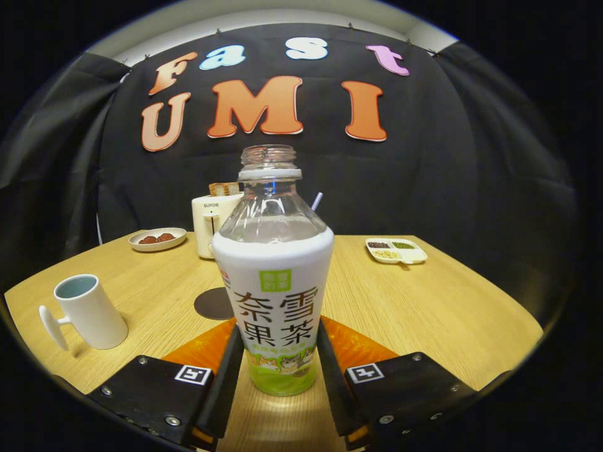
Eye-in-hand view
Distance of the uncapped bottle at pixel <275, 276> from the lens, in centimeters? No need to be exact. Reply in plain English.
=> The distance between the camera and the uncapped bottle at pixel <275, 276> comes out to 8 cm.
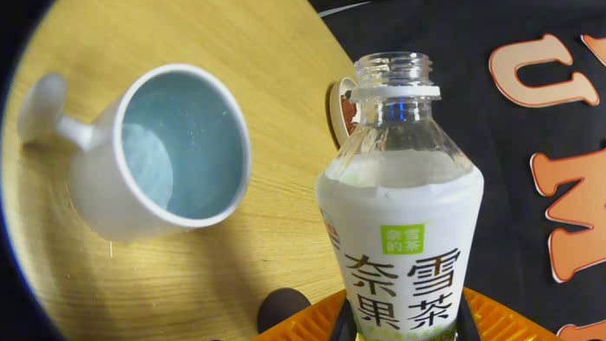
Distance of the point at <574, 271> from the lens, in centimeters? No need to be exact. Reply in plain English.
=> The distance between the camera and the point at <574, 271> comes out to 34 cm.
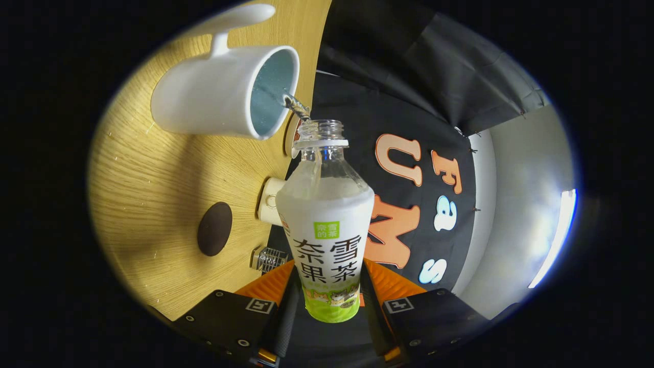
Distance of the white cup at pixel <225, 91> from the lens, in centimeters? No need to be exact. Reply in plain English.
=> The distance between the camera and the white cup at pixel <225, 91> comes out to 4 cm.
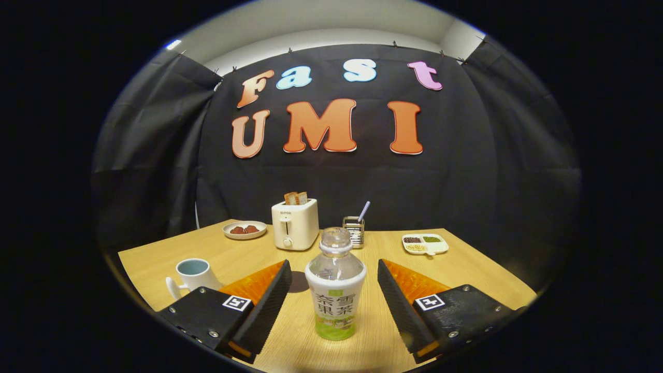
Distance of the bottle at pixel <335, 290> from the lens, in centimeters? No need to be exact. Reply in plain English.
=> The distance between the camera and the bottle at pixel <335, 290> comes out to 13 cm.
